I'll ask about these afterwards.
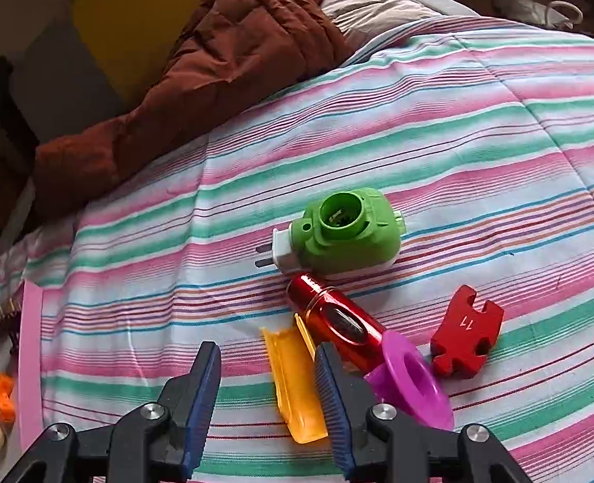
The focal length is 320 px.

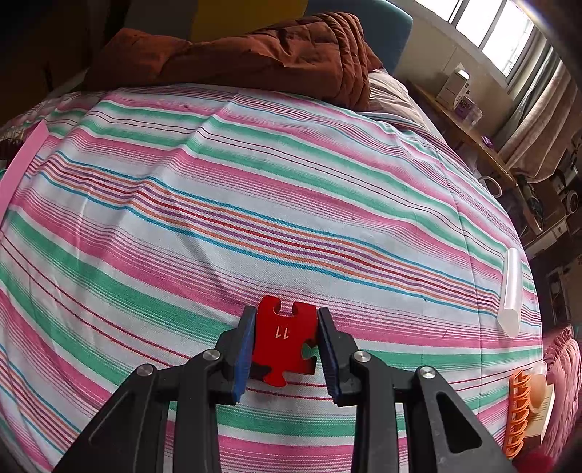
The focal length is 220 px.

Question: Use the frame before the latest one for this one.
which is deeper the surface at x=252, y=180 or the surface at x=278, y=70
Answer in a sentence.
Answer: Comparing the surface at x=252, y=180 with the surface at x=278, y=70, the object at greater depth is the surface at x=278, y=70.

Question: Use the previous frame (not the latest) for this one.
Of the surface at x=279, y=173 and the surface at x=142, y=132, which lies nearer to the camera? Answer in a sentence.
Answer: Checking the surface at x=279, y=173 against the surface at x=142, y=132, the one with less depth is the surface at x=279, y=173.

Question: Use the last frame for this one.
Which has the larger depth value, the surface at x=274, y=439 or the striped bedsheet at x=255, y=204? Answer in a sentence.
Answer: Comparing the surface at x=274, y=439 with the striped bedsheet at x=255, y=204, the object at greater depth is the striped bedsheet at x=255, y=204.

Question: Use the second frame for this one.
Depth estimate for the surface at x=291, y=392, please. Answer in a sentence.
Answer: The scene depth at the surface at x=291, y=392 is 4in.

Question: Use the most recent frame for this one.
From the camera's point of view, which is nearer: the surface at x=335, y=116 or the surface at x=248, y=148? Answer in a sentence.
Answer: The nearer to the camera, of the surface at x=335, y=116 and the surface at x=248, y=148, is the surface at x=248, y=148.

